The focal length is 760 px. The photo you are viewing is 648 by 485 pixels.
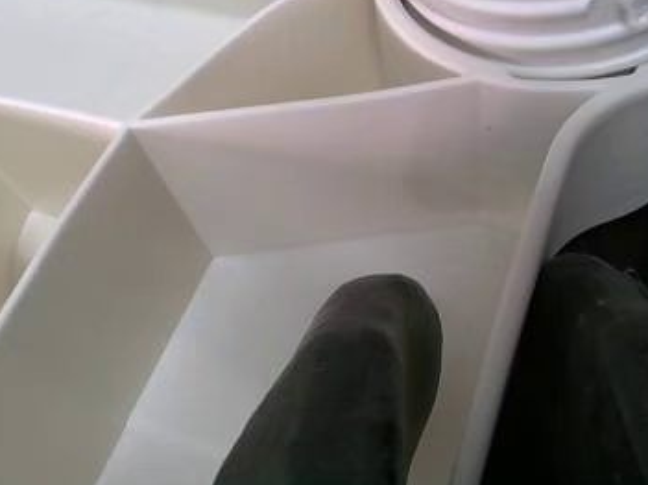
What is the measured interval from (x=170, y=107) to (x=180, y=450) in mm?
56

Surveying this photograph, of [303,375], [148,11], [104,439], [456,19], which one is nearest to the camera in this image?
[303,375]

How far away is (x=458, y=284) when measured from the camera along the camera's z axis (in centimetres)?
12.2

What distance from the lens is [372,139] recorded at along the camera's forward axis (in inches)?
4.39

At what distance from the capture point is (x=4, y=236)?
14.7 cm

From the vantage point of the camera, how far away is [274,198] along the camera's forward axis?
129 mm

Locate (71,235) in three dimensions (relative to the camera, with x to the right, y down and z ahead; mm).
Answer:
(-37, -1, 114)

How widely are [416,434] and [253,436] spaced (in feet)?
0.06

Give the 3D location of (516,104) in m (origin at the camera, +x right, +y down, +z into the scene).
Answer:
(0.026, -0.019, 0.099)

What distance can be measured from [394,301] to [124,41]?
11.9 cm

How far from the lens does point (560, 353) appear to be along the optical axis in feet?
0.25

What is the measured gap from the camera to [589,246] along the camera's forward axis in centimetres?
11.9

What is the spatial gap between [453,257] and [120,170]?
5.5 cm

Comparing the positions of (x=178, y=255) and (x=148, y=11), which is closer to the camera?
(x=178, y=255)

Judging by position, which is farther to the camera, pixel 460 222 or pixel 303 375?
pixel 460 222

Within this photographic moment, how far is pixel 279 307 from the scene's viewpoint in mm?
134

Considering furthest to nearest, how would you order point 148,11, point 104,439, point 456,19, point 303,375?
point 148,11, point 104,439, point 456,19, point 303,375

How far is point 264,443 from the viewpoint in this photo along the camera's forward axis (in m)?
0.07

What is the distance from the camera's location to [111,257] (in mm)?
123

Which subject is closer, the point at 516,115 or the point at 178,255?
the point at 516,115

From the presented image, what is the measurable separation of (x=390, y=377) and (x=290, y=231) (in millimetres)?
68

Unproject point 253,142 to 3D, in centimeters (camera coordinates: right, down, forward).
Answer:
(-1.1, -1.5, 11.7)
